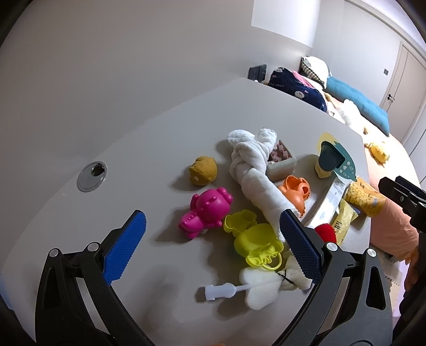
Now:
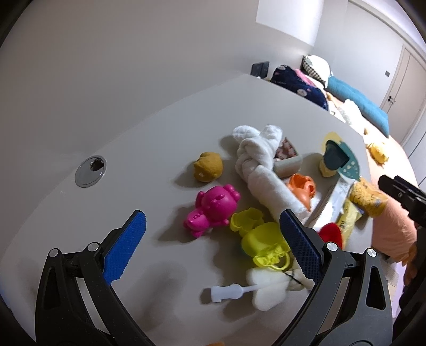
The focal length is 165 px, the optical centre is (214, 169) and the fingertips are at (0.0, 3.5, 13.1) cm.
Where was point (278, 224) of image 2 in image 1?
[274, 225]
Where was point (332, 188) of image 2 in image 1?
[327, 189]
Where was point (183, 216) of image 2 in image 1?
[179, 218]
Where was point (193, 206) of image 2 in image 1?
[188, 209]
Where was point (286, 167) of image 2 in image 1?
[280, 169]
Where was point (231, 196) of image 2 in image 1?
[224, 198]
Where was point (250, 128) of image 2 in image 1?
[244, 132]
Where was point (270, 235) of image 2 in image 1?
[262, 235]
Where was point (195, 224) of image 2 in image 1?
[189, 225]
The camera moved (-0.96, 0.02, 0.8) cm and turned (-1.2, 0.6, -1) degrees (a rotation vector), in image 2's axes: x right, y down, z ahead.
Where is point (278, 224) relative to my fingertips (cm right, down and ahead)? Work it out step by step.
In image 1: (274, 225)
Lens distortion: too large to triangulate
Depth ≈ 15.9 cm
Right of the camera ≈ 6.8 cm
Down from the camera ≈ 5.8 cm
From the fingertips = (right, down, depth) - fingertips = (6.8, 5.8, 15.9) - (0.0, 3.5, 13.1) = (6.8, 2.3, 2.8) cm
Between the fingers? no
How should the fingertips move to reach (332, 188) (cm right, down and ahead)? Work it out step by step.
In image 1: (327, 189)
Lens distortion: too large to triangulate
Depth ≈ 21.1 cm
Right of the camera ≈ 18.8 cm
Down from the camera ≈ 3.0 cm
From the fingertips = (right, down, depth) - fingertips = (18.8, 3.0, 21.1) - (0.0, 3.5, 13.1) = (18.8, -0.5, 8.0) cm
Between the fingers? no
